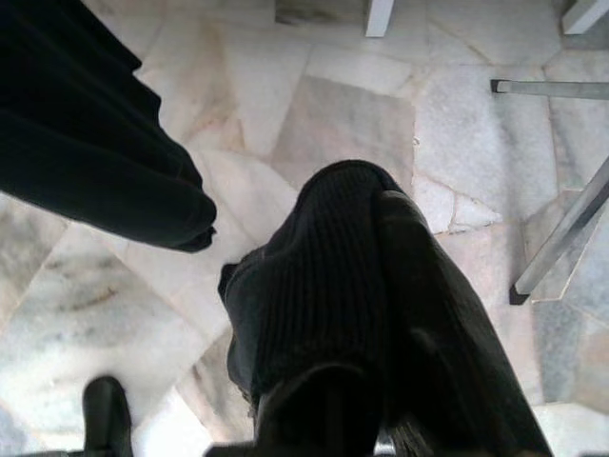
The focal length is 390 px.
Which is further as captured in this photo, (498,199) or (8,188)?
(498,199)

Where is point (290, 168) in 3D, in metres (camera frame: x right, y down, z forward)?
(-0.026, -0.101, 0.713)

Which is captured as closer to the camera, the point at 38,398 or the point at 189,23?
the point at 38,398

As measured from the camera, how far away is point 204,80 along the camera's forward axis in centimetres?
76.6

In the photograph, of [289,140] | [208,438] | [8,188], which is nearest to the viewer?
[8,188]

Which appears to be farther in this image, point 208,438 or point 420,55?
point 420,55

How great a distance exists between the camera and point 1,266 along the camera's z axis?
683 mm

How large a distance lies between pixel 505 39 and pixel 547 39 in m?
0.09

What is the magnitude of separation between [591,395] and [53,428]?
34.63 inches

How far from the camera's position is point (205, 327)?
653 mm

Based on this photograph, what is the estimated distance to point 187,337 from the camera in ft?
2.13

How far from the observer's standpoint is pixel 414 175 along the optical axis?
0.71m

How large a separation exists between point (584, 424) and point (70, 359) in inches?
33.57

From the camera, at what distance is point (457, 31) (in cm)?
77.9

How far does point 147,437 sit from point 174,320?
0.614 ft

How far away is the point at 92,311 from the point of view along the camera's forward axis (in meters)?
0.66

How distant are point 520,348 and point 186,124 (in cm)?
72.1

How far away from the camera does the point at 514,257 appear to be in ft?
2.22

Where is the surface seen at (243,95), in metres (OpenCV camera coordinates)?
(-0.120, -0.249, 0.752)

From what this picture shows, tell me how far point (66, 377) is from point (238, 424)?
299 mm

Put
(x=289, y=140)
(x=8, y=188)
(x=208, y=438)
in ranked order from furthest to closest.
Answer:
(x=289, y=140) → (x=208, y=438) → (x=8, y=188)

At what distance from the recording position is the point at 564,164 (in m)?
0.71

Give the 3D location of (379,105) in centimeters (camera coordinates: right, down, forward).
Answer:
(14.3, -22.7, 74.0)
